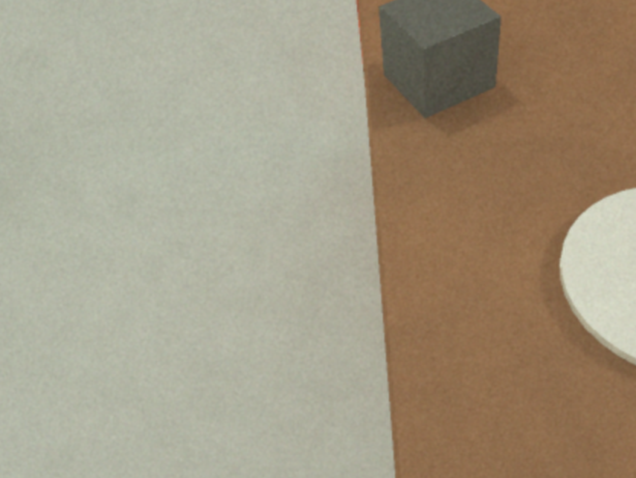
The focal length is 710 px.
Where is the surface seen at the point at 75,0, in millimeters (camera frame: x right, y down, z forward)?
(-592, -581, 1750)

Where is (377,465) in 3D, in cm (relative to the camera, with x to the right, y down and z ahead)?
(7.7, 29.4, 91.4)

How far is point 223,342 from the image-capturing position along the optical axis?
41.92 inches

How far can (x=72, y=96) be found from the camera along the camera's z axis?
1504 mm

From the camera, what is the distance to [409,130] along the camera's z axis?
13.48 inches

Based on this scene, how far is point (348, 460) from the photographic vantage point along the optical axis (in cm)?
92.3

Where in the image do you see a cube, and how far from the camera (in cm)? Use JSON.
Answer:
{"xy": [440, 46], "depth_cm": 31.8}

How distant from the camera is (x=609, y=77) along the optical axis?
348 millimetres

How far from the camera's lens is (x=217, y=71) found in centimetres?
149.4

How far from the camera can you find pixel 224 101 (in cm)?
142.7

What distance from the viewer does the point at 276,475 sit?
0.92 metres
